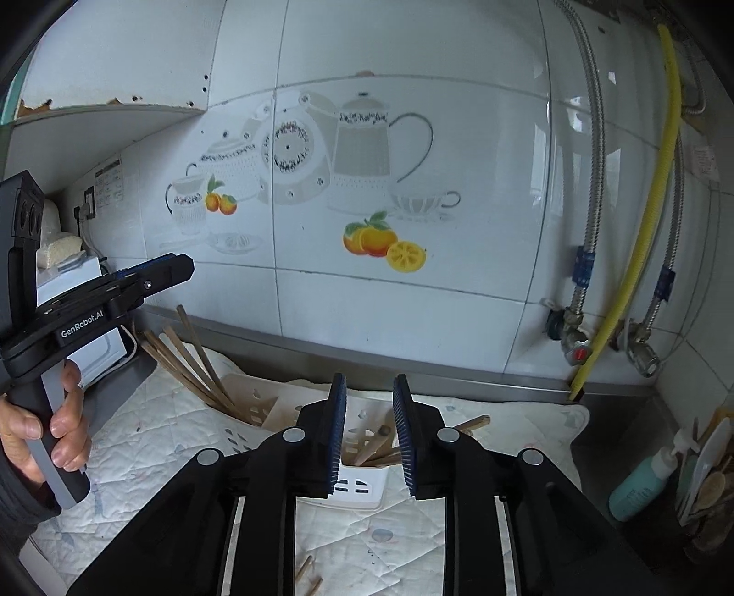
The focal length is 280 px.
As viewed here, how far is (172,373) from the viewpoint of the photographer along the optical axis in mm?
211

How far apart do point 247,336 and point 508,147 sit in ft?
1.461

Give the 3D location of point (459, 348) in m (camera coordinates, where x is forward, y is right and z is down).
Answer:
(0.357, 0.124, 0.048)

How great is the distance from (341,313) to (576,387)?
360mm

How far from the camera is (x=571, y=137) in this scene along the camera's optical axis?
20.8 centimetres

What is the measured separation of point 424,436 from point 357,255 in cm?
28.1

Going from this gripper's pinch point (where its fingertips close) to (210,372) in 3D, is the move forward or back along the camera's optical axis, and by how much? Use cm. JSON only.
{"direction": "forward", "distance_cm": 12.1}

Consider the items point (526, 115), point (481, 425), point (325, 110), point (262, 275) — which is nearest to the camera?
point (481, 425)

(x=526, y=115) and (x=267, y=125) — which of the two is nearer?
(x=526, y=115)

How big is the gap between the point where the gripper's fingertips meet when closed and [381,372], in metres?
0.253

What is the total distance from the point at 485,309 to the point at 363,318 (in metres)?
0.159

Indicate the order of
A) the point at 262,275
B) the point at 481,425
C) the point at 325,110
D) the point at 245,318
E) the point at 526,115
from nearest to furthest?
the point at 481,425 < the point at 526,115 < the point at 325,110 < the point at 262,275 < the point at 245,318

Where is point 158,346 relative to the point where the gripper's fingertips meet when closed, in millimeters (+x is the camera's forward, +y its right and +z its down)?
(68, -183, -6)

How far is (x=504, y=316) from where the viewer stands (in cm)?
32.3

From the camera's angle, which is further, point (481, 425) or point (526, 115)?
point (526, 115)

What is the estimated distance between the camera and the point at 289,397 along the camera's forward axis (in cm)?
28.9

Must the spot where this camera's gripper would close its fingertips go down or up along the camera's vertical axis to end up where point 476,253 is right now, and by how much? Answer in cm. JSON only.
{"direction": "up", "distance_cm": 10.3}

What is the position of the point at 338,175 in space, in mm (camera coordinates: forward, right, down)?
(300, -32, -159)

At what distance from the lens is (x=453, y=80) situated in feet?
0.720

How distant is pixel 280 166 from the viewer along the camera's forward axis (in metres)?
0.310

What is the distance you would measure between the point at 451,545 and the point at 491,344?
334mm

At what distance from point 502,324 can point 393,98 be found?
0.300m

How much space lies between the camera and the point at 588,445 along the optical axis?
33.2cm

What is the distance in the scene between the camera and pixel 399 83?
0.235m

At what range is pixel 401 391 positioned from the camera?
10.6 cm

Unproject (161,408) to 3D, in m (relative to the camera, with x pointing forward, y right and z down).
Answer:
(0.381, -0.362, 0.171)
